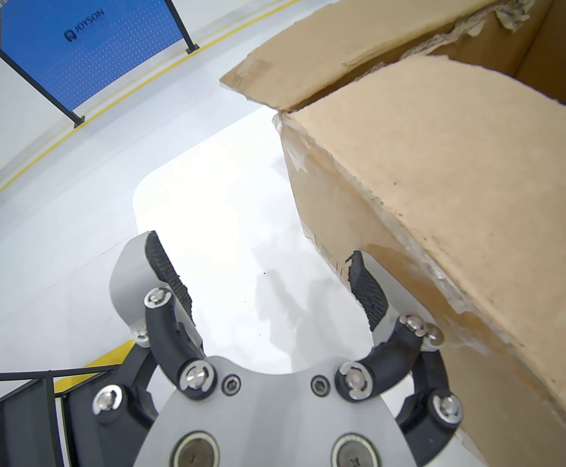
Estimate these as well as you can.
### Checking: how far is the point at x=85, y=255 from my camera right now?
Maybe 1.27 metres.

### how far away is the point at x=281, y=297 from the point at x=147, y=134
1.89 metres

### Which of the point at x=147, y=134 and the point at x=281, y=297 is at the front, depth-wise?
The closer one is the point at x=281, y=297.

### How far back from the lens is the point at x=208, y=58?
That's 1.84 metres.

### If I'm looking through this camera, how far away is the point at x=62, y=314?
I'd say 1.15 metres.

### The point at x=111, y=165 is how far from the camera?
Looks like 1.56 metres.

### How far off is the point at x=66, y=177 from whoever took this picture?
It's 1.65 metres away.

